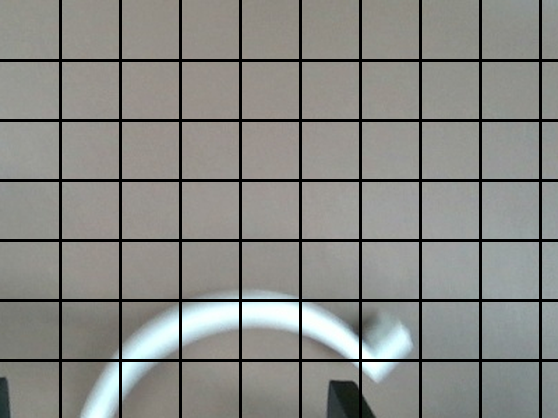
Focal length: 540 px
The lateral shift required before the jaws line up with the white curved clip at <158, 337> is 0.9 cm left.
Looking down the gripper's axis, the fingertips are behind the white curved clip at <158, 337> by 7.4 cm.
